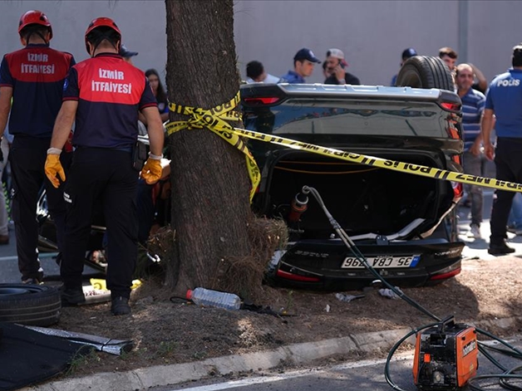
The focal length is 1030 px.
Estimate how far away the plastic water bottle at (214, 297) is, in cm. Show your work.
Edges: (186, 294), (241, 304)
Physical span ≈ 37.8 cm
Apparent span = √((241 − 186)² + (304 − 294)²) = 56 px
Distance from the camera = focal length × physical span ÷ apparent span = 1030 × 37.8 ÷ 56 = 695.2 cm
